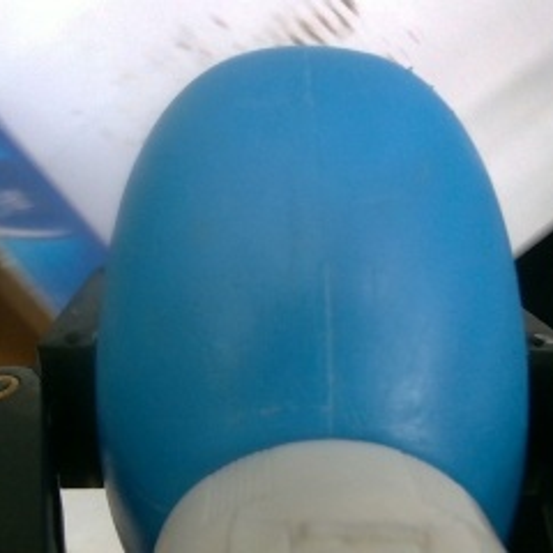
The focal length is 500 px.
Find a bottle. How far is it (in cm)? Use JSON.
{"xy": [314, 286], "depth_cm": 6.5}
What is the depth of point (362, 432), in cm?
6.0
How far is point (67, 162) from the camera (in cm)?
38.9
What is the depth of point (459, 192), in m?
0.07
